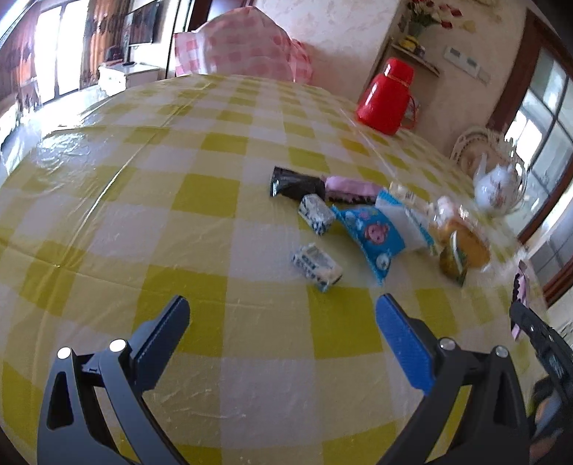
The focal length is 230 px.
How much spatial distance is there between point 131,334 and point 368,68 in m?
1.36

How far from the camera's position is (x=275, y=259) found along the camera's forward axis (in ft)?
0.57

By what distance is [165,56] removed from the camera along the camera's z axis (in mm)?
1812

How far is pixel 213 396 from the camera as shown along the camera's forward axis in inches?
3.77

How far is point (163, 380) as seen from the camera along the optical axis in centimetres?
9.2

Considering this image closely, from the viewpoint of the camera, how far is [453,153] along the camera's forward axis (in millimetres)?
1069

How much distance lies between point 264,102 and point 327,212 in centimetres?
38.6

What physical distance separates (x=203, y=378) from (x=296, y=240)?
12.9cm

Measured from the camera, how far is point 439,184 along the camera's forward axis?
444 millimetres

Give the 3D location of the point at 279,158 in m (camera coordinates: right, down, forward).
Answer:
(-0.009, -0.096, 0.283)

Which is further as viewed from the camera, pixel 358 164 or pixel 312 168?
pixel 358 164

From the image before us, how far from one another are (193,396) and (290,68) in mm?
1347

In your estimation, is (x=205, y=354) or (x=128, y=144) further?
(x=128, y=144)

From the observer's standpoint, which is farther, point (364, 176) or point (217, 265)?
point (364, 176)

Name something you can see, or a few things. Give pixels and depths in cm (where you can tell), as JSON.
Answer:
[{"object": "white teapot", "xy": [498, 187]}, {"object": "yellow-and-white checked tablecloth", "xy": [211, 198], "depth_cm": 19.8}, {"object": "black packet", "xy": [295, 183], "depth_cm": 22.3}, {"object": "yellow bread packet", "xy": [464, 244], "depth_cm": 24.4}, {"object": "red thermos", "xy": [389, 97], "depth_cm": 50.7}, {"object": "blue cartoon packet", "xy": [372, 236], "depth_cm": 18.4}]

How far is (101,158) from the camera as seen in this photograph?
0.633 ft

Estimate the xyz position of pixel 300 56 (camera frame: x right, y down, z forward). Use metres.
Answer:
(0.083, -1.029, 1.031)

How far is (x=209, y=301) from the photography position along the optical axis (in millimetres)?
135
